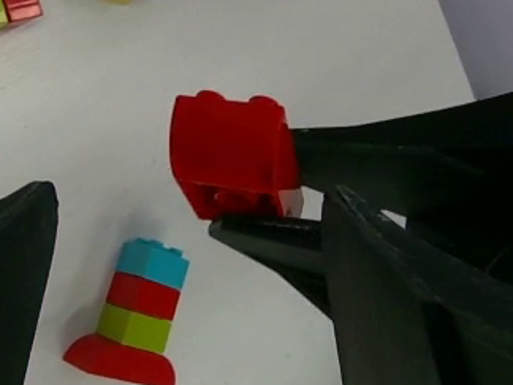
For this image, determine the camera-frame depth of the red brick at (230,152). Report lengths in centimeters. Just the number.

16.9

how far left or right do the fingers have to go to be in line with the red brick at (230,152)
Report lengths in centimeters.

1.2 right

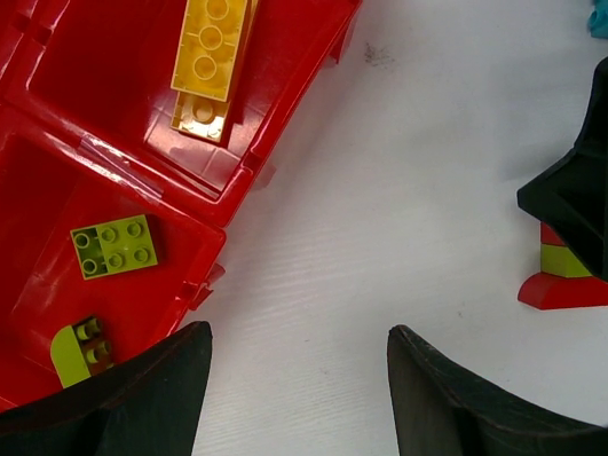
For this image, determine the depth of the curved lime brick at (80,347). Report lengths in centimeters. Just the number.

27.0

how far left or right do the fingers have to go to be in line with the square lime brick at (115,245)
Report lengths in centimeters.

11.5 left

